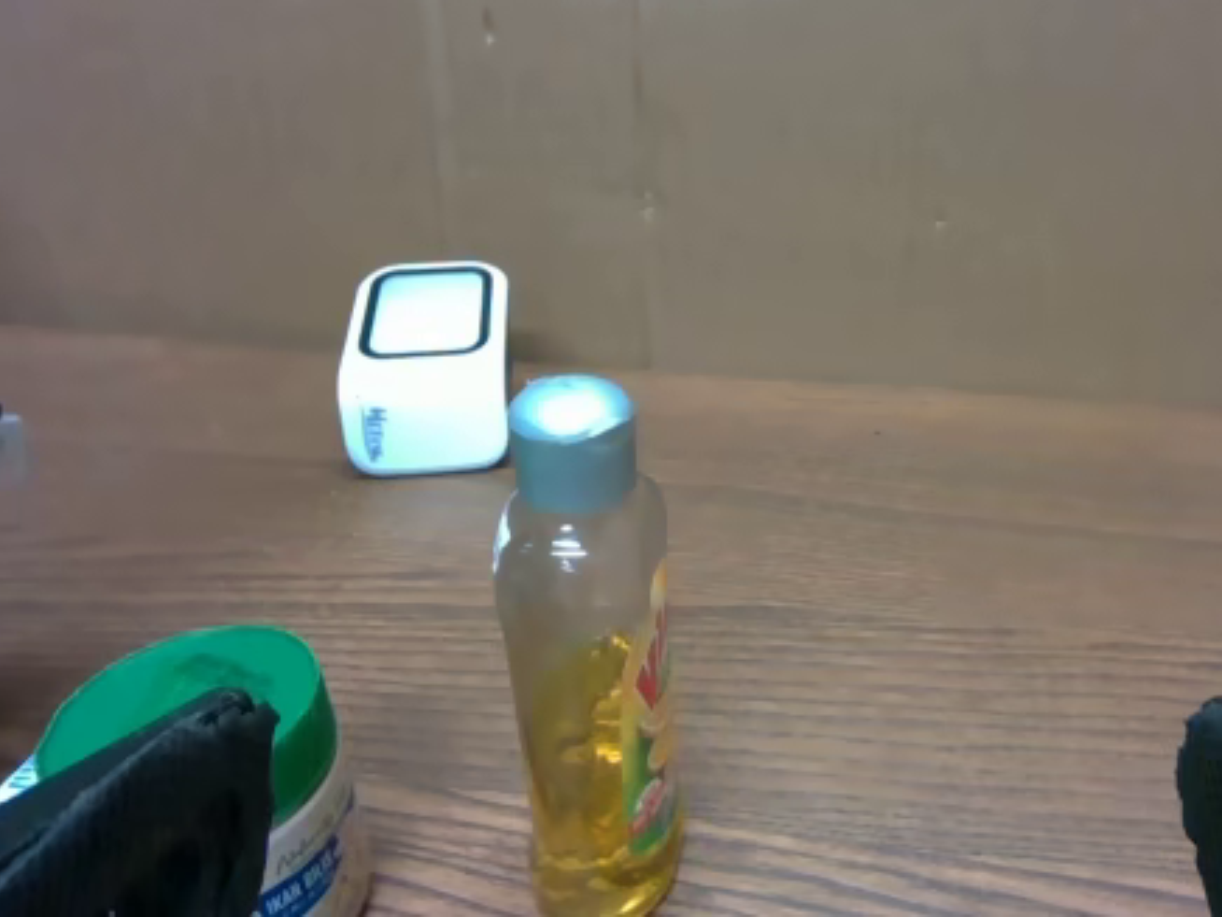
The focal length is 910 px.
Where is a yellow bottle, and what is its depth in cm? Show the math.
Pixel: (584, 528)
Opposite edges: (508, 650), (664, 642)
Size in pixels = sqrt((664 - 508)^2 + (650 - 642)^2) = 156 px
Actual size: about 4.1 cm
Distance = focal length * actual size / size in pixels = 910 * 4.1 / 156 = 23.9 cm
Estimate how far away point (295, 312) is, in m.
0.691
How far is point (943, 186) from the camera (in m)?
0.572
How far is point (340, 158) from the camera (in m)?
0.633
